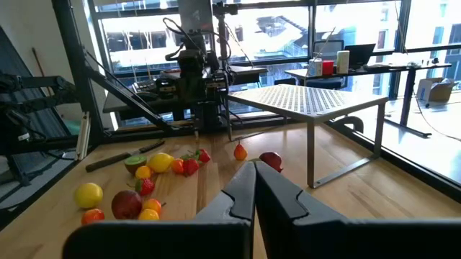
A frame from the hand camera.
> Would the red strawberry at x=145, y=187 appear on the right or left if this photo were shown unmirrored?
left
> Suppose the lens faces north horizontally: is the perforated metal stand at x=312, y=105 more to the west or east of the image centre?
east
